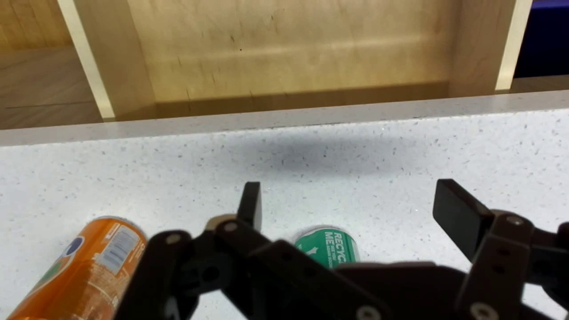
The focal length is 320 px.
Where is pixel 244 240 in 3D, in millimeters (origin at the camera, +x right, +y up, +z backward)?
(-14, -27, -103)

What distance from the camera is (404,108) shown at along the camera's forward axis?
246mm

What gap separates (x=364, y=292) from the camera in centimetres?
7.5

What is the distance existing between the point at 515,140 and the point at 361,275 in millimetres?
208

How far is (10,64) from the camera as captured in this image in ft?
2.49

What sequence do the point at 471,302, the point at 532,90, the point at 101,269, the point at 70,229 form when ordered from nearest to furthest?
the point at 471,302, the point at 101,269, the point at 70,229, the point at 532,90

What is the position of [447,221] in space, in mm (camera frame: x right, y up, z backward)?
(72, -30, -147)

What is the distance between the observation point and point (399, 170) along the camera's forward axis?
0.25 meters

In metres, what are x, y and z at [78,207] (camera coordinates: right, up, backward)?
(-0.176, -0.043, -0.274)

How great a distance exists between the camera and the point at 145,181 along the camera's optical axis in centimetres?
26.0

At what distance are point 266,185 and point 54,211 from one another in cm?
18.4

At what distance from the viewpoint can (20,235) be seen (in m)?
0.29

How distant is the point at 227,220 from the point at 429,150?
0.18 meters

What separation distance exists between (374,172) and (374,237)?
0.07 m

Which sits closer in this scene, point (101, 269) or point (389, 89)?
point (101, 269)

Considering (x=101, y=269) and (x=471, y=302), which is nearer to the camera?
(x=471, y=302)

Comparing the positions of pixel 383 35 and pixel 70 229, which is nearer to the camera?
pixel 70 229

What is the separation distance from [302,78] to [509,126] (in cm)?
21.0

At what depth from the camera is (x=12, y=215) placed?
0.920 ft

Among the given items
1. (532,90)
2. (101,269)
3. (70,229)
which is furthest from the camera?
(532,90)

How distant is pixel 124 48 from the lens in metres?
0.33

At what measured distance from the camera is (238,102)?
15.22 inches

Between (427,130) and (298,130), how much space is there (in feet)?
0.30
